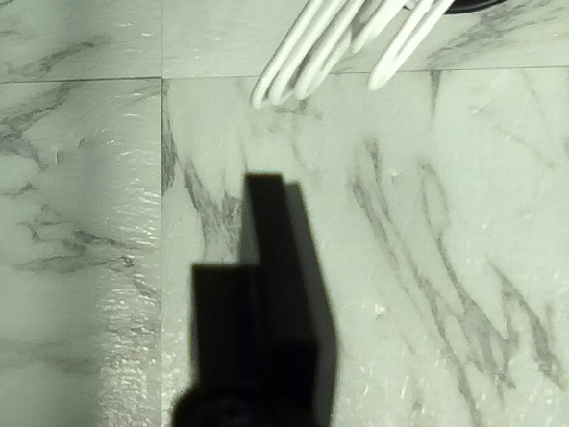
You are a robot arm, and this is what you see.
### What's the camera's distance to the spot at (527,230)? Answer in inches. Format: JSON
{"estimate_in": 26.8}

### Looking at this photo, what's the depth of the spot at (155,214)? Answer in inches. Format: JSON
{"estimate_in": 27.8}

### Give me the range from the camera to the spot at (498,64). Answer in inches. Format: JSON
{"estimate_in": 27.0}

### How far away does the spot at (53,364) sit from the point where this was shot? Answer in inches. Format: JSON
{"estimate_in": 28.0}

### How far does the camera sit from the spot at (434,51)? Answer in inches. Format: JSON
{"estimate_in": 27.2}

